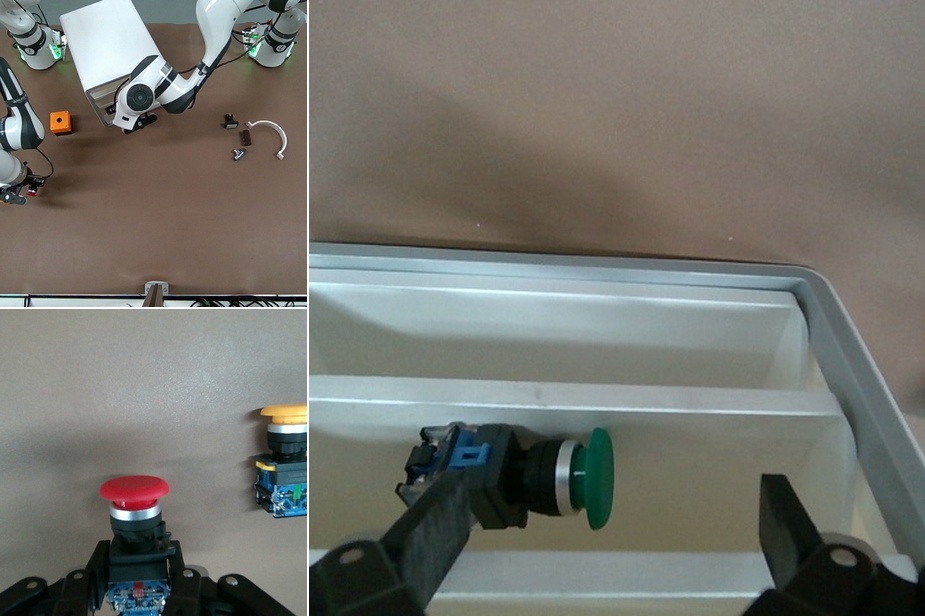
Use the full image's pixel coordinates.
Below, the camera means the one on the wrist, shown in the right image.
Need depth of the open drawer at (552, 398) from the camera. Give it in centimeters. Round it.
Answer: 19 centimetres
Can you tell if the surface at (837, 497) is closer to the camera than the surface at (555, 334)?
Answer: Yep
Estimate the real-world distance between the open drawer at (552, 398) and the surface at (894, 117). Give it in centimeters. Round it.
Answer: 18 centimetres
